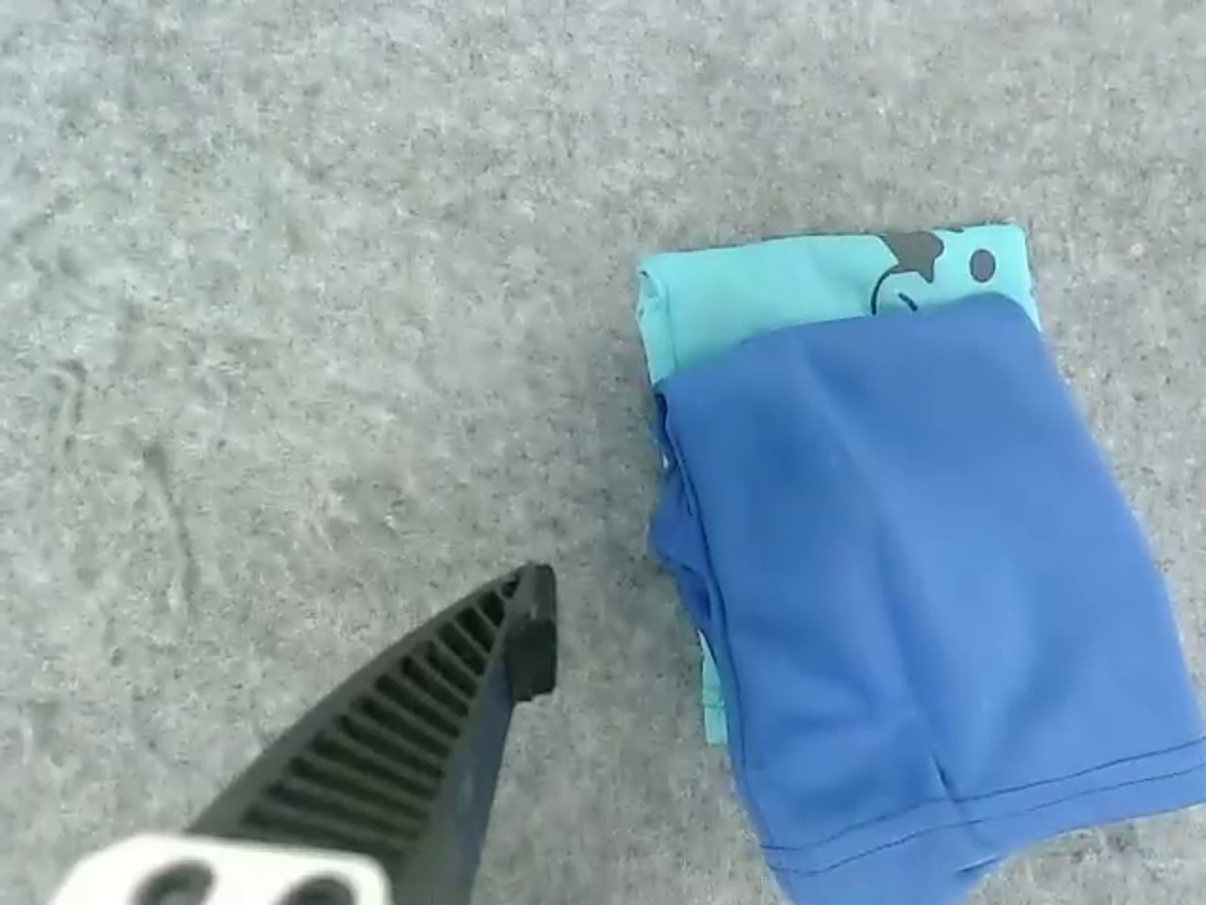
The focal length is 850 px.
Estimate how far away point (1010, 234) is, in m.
0.307
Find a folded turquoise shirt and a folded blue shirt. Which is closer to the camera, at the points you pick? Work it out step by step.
Folded turquoise shirt: at (792, 283), depth ≈ 27.5 cm
Folded blue shirt: at (905, 585), depth ≈ 23.8 cm
Depths: 23.8 < 27.5
Closer: folded blue shirt
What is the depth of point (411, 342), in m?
0.272
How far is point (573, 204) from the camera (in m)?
0.289
